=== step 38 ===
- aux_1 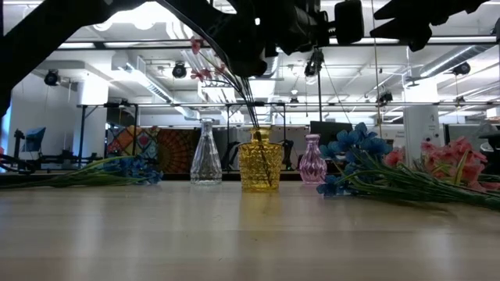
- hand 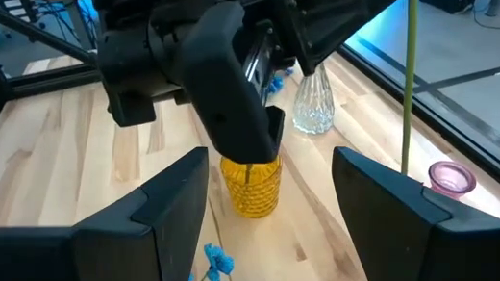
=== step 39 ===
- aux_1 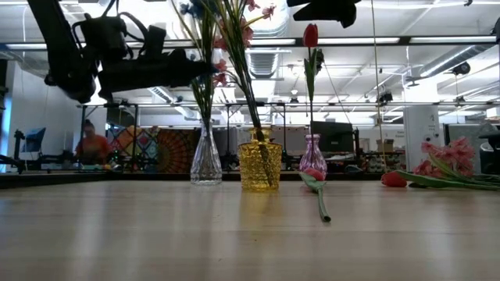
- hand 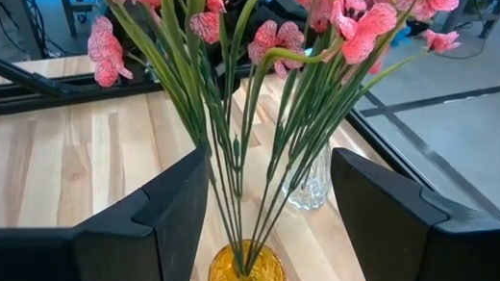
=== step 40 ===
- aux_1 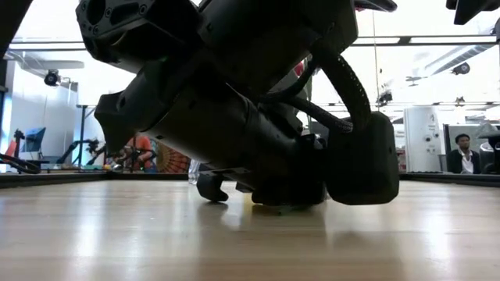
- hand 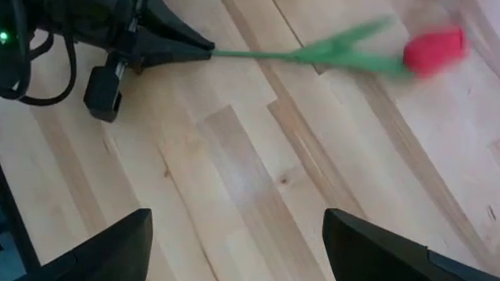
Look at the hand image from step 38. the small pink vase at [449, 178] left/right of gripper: right
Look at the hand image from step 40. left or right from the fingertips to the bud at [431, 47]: right
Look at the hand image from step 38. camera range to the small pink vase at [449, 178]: 28.3 centimeters
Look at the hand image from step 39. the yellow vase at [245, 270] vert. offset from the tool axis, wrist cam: down 16.9 centimeters
